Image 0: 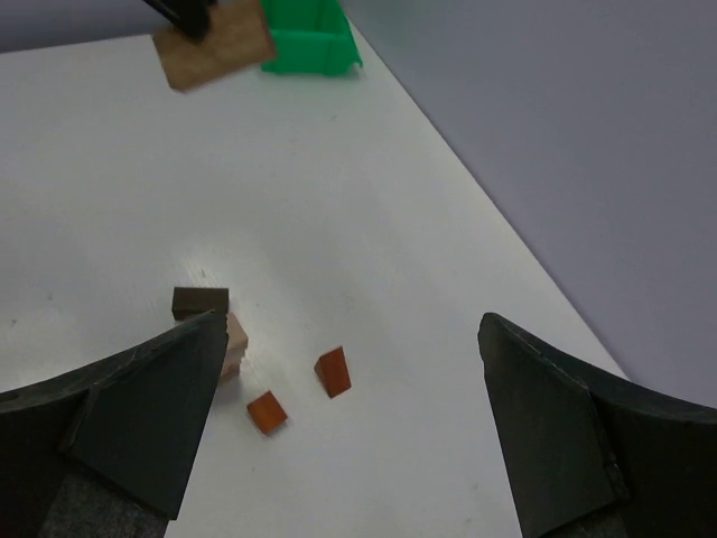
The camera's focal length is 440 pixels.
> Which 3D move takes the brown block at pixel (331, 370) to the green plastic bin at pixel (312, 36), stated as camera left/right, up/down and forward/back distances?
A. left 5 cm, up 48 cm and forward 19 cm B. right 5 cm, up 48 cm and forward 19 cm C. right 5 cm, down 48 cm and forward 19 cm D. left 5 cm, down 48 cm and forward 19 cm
A
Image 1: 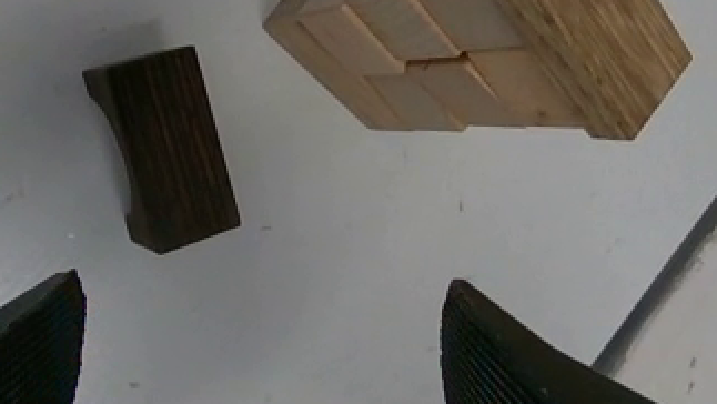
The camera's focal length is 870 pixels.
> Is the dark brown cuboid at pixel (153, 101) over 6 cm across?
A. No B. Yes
A
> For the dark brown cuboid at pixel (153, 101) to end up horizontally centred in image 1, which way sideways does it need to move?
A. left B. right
B
